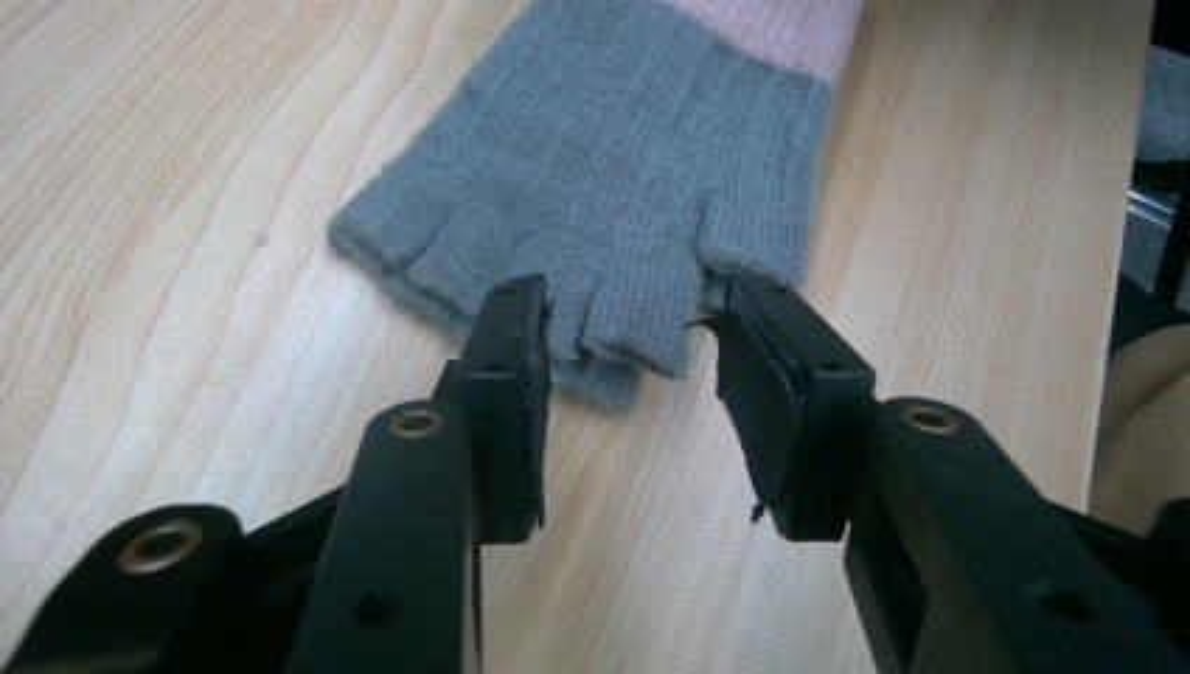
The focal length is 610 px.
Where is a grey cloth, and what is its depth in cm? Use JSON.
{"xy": [604, 169], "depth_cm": 16.1}
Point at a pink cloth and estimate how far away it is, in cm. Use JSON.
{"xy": [795, 35], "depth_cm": 17.0}
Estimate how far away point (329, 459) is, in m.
0.148
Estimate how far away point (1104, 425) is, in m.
0.218
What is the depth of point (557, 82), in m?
0.168
